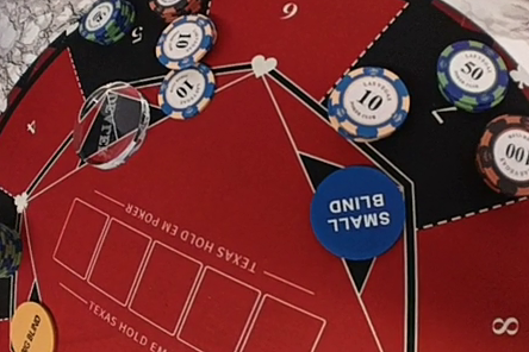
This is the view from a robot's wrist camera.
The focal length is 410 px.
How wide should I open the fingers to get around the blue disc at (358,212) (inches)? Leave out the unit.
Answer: 2
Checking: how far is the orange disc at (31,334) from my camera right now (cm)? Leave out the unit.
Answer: 24
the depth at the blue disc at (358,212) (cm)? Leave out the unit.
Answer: 21
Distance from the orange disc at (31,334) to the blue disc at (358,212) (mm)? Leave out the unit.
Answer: 235
